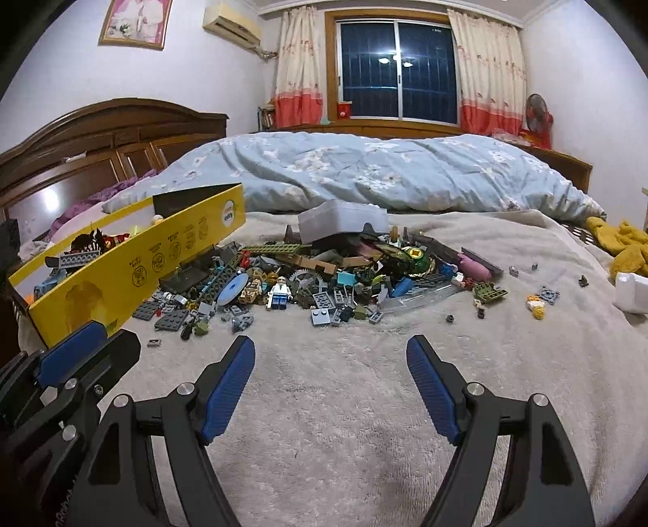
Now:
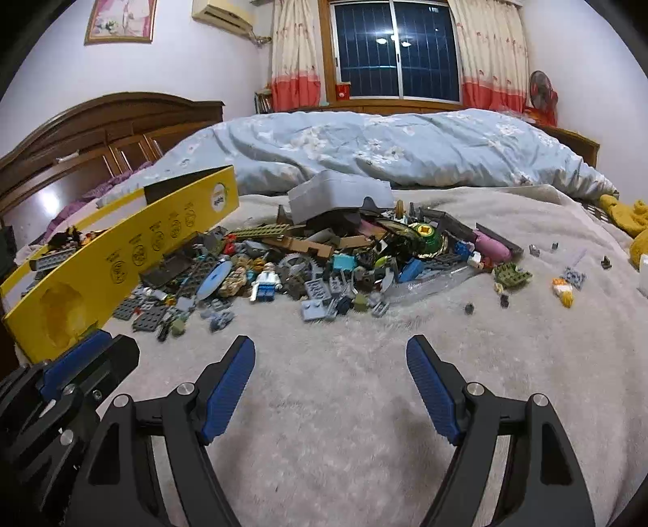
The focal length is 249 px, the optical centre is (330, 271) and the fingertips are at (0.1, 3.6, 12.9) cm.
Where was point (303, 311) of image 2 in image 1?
[312, 318]
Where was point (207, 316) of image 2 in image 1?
[227, 319]
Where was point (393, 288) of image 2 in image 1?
[386, 301]
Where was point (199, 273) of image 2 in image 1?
[219, 283]
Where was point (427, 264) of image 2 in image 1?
[416, 282]
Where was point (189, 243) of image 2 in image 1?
[206, 254]
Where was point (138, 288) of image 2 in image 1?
[157, 292]
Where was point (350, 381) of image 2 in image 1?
[351, 375]
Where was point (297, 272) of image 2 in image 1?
[306, 286]
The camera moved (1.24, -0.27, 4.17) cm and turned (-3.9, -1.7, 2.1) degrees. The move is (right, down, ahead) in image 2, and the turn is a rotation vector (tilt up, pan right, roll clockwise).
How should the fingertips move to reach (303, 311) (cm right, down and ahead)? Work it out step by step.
Same point in image 1: (312, 318)
Lens distortion: small
Corrected for the turn = (312, 318) rotated by (3.9, 1.7, -2.1) degrees = (321, 301)
Shift in x = 321 − 303 = 18 px
Pixels from centre = 321 − 330 = -9 px
Depth = (focal length × move right − pixels from centre × move ahead) ÷ shift = (249 × 1.24 − (-9) × 4.17) ÷ 18 = (308.76 − (-37.53)) ÷ 18 = 346.29 ÷ 18 = 19.2 cm
Right of the camera = (x − centre x) × depth ÷ focal length = (303 − 330) × 19.2 ÷ 249 = -2.1 cm
Down from the camera = (y − centre y) × depth ÷ focal length = (311 − 271) × 19.2 ÷ 249 = 3.1 cm
Offset = (right, down, depth) − fingertips = (-2.1, 3.1, 19.2) − (0.1, 3.6, 12.9) = (-2.2, -0.5, 6.3) cm
Is that point where the fingertips would close? no
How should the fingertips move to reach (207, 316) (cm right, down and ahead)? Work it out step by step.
Same point in image 1: (227, 319)
Lens distortion: too large to triangulate
Estimated depth ≈ 19.6 cm
Right of the camera ≈ -10.7 cm
Down from the camera ≈ 3.9 cm
Offset = (right, down, depth) − fingertips = (-10.7, 3.9, 19.6) − (0.1, 3.6, 12.9) = (-10.8, 0.3, 6.7) cm
Is that point where the fingertips would close? no
